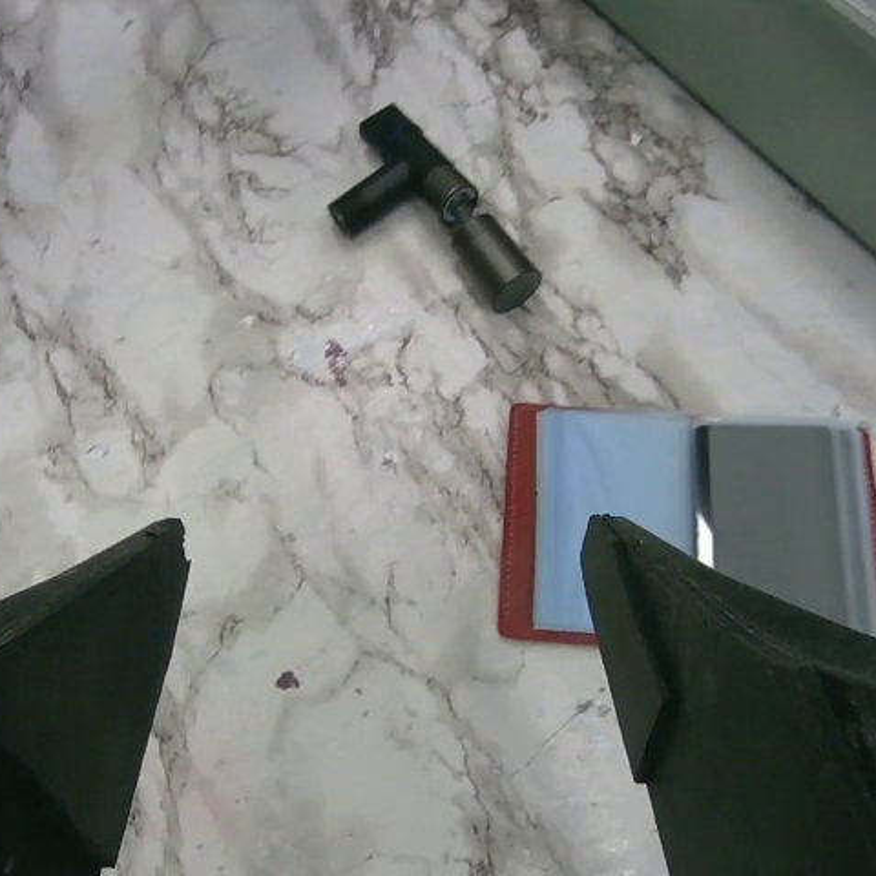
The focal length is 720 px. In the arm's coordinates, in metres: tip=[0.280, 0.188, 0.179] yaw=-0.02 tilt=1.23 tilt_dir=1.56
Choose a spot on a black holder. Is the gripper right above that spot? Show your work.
Black holder: pixel (417, 168)
Spot straight below the gripper: (411, 626)
Gap right in the picture ≈ 0.005 m
Gap up in the picture ≈ 0.212 m
Picture right, in the arm's axes = (cos(yaw), sin(yaw)) = (cos(-0.02), sin(-0.02)) = (1.000, -0.020)
Picture up, in the arm's axes = (-sin(yaw), cos(yaw)) = (0.020, 1.000)
Move = gap right · picture right + gap up · picture up = 0.005 · (1.000, -0.020) + 0.212 · (0.020, 1.000) = (0.009, 0.212) m
New position = tip + move = (0.280, 0.188) + (0.009, 0.212) = (0.289, 0.400) m
Length of the move = √(0.009² + 0.212²) = 0.212 m
Lined up (within 0.02 m)? 0.212 ≥ 0.02, so no
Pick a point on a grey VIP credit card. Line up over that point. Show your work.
Grey VIP credit card: pixel (785, 500)
Spot straight below the gripper: (411, 626)
Gap right in the picture ≈ 0.154 m
Gap up in the picture ≈ 0.045 m
Picture right, in the arm's axes = (cos(yaw), sin(yaw)) = (cos(-0.02), sin(-0.02)) = (1.000, -0.020)
Picture up, in the arm's axes = (-sin(yaw), cos(yaw)) = (0.020, 1.000)
Move = gap right · picture right + gap up · picture up = 0.154 · (1.000, -0.020) + 0.045 · (0.020, 1.000) = (0.155, 0.042) m
New position = tip + move = (0.280, 0.188) + (0.155, 0.042) = (0.435, 0.230) m
Length of the move = √(0.155² + 0.042²) = 0.161 m
Lined up before moving (within 0.02 m)? 0.161 ≥ 0.02, so no
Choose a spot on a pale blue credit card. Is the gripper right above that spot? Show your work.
Pale blue credit card: pixel (606, 464)
Spot straight below the gripper: (411, 626)
Gap right in the picture ≈ 0.085 m
Gap up in the picture ≈ 0.066 m
Picture right, in the arm's axes = (cos(yaw), sin(yaw)) = (cos(-0.02), sin(-0.02)) = (1.000, -0.020)
Picture up, in the arm's axes = (-sin(yaw), cos(yaw)) = (0.020, 1.000)
Move = gap right · picture right + gap up · picture up = 0.085 · (1.000, -0.020) + 0.066 · (0.020, 1.000) = (0.086, 0.064) m
New position = tip + move = (0.280, 0.188) + (0.086, 0.064) = (0.366, 0.252) m
Length of the move = √(0.086² + 0.064²) = 0.107 m
Lined up (within 0.02 m)? 0.107 ≥ 0.02, so no
